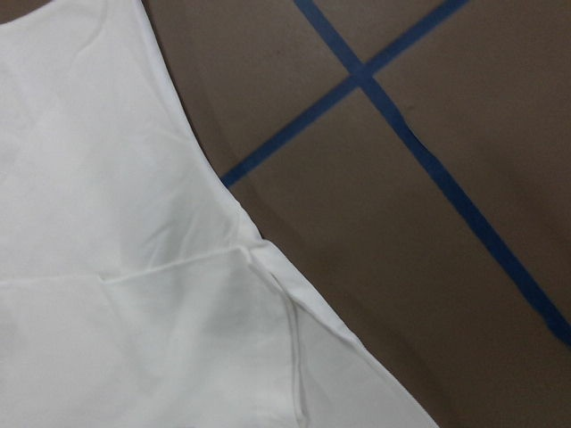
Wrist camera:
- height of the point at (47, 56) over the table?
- Its height is 0.0 inches.
